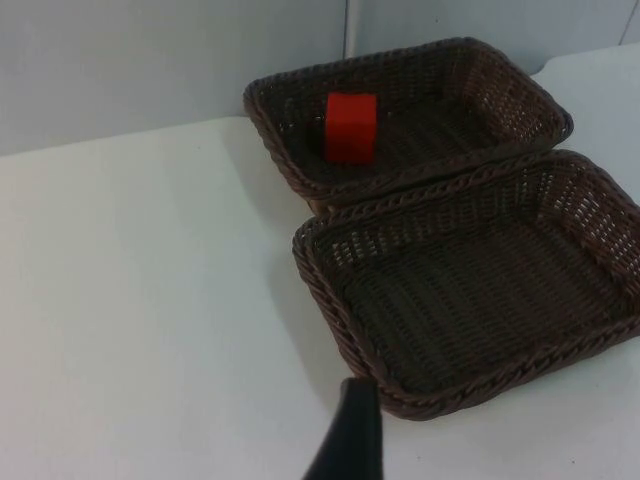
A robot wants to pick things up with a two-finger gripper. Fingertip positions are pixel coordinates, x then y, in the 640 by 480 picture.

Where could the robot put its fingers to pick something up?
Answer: [[314, 131], [383, 134]]

